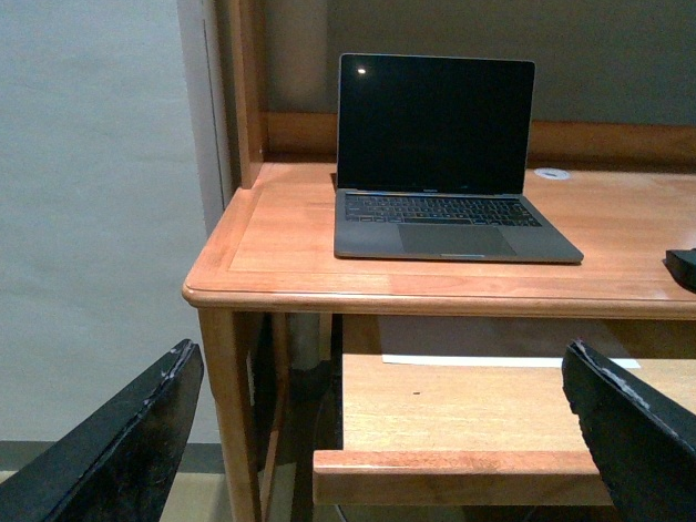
[request] Say the depth of the spot at pixel column 40, row 239. Use m.
[reply] The spot at pixel column 40, row 239 sits about 0.723 meters away.
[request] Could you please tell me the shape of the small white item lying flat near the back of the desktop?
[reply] It looks round, appearing as an oval from this angle.
[request] Determine whether the spot near column 686, row 267 or the spot at pixel column 155, row 204 is closer to the camera.
[reply] The spot near column 686, row 267 is closer.
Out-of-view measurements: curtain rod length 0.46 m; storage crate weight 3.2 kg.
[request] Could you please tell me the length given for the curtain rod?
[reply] The curtain rod's length is given as 0.46 m.
[request] Depth to the spot at pixel column 370, row 289, please. Use m.
[reply] Depth: 0.411 meters.
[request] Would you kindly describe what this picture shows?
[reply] An open laptop with a dark screen sits on a wooden desk with a pulled-out drawer below it, while two dark gripper fingers reach in from the lower corners.
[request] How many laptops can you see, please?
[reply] There is one laptop.
